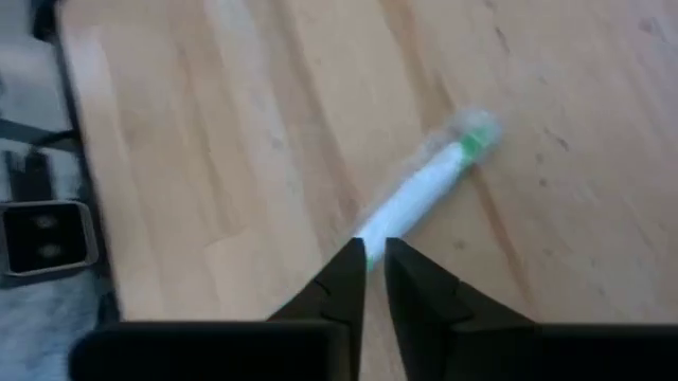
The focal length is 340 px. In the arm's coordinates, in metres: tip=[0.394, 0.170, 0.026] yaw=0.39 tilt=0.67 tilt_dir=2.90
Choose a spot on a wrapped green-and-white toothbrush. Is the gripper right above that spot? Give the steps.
Wrapped green-and-white toothbrush: pixel (425, 193)
Spot straight below the gripper: (399, 243)
Offset right in the image ≈ 0.011 m
Offset up in the image ≈ 0.018 m
Image right, in the arm's axes = (cos(yaw), sin(yaw)) = (cos(0.39), sin(0.39)) = (0.925, 0.380)
Image up, in the arm's axes = (-sin(yaw), cos(yaw)) = (-0.380, 0.925)
Move = offset right * image right + offset up * image up = 0.011 * (0.925, 0.380) + 0.018 * (-0.380, 0.925) = (0.003, 0.021) m
Goal = tip + move = (0.394, 0.170) + (0.003, 0.021) = (0.397, 0.191) m
Length of the move = sqrt(0.003^2 + 0.021^2) = 0.021 m
Lined up (within 0.02 m)? 0.021 >= 0.02, so no
